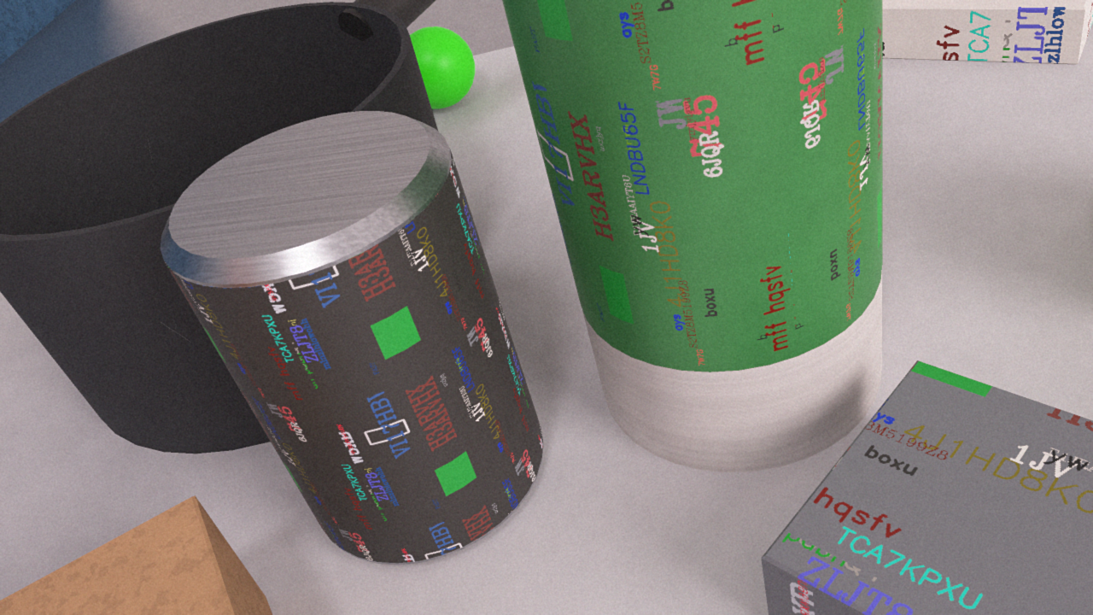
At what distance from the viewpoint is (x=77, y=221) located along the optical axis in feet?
1.259

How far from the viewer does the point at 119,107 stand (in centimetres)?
39.3

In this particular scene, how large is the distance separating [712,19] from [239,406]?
20.7 centimetres

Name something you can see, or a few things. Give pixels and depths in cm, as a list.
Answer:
- ball [443, 65]: 47.5 cm

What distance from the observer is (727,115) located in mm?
194

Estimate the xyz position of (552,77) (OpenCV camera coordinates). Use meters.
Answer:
(0.001, -0.052, 0.206)

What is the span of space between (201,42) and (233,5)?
376.0 centimetres

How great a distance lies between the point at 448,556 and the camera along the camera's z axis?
0.264 m

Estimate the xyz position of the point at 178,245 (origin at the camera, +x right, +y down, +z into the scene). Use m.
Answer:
(-0.084, -0.014, 0.211)

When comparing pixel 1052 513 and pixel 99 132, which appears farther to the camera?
pixel 99 132

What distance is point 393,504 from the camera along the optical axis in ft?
0.799

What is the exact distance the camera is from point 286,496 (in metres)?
0.298

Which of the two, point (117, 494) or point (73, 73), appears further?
point (73, 73)

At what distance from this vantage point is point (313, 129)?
0.805 feet

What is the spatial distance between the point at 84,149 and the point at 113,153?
1.2cm

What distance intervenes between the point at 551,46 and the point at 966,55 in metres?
0.291

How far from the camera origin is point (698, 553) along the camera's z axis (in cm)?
24.6

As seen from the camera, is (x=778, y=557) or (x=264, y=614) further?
(x=264, y=614)
